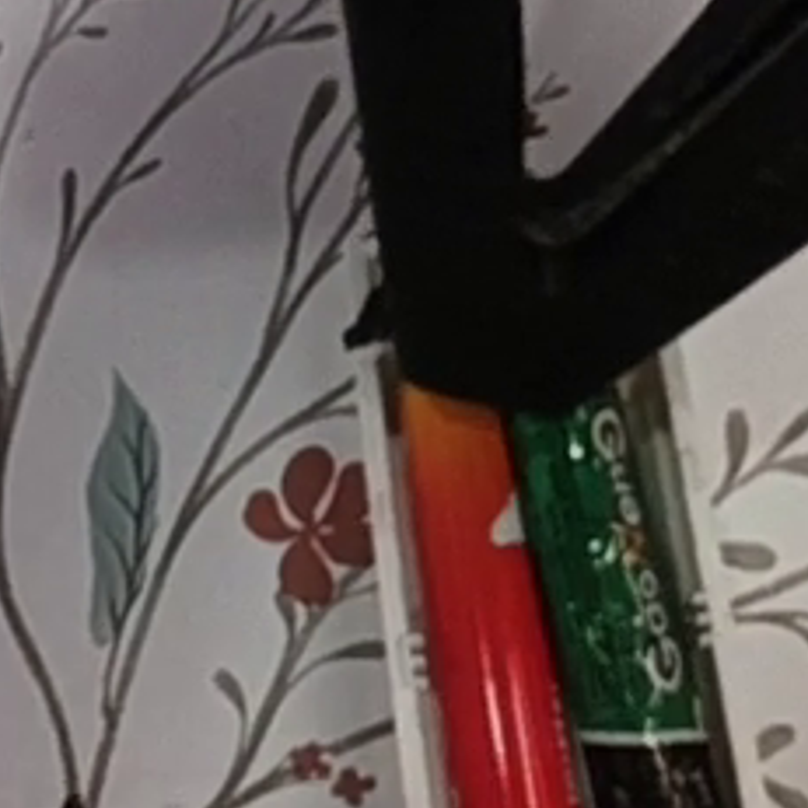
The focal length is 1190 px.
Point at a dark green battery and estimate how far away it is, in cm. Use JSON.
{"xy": [624, 634], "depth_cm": 9.3}
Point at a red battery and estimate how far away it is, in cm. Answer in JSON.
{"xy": [515, 792], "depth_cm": 8.8}
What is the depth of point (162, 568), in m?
0.12
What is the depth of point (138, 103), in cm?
14.0
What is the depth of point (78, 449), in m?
0.12
